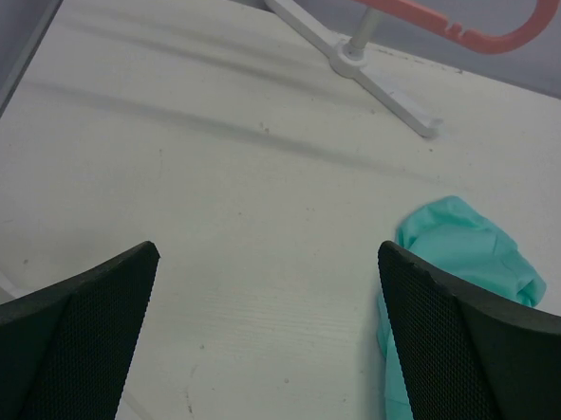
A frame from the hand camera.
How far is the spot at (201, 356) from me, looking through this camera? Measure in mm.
371 millimeters from the camera.
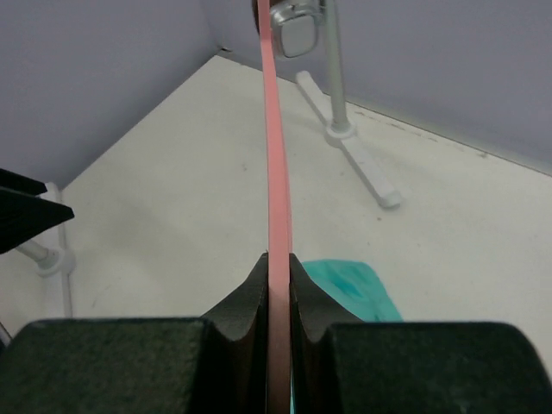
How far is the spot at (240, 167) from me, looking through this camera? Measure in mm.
649 millimeters from the camera.
